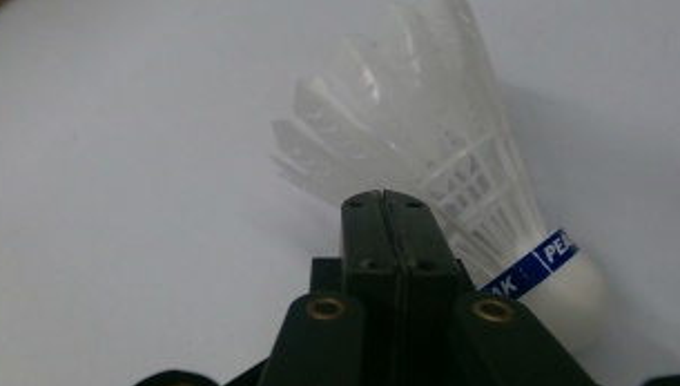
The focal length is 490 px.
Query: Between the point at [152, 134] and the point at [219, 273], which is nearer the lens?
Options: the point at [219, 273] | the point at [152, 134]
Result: the point at [219, 273]
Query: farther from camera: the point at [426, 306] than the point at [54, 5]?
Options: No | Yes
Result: No
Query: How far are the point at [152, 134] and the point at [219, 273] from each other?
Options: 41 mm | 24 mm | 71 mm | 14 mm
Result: 71 mm
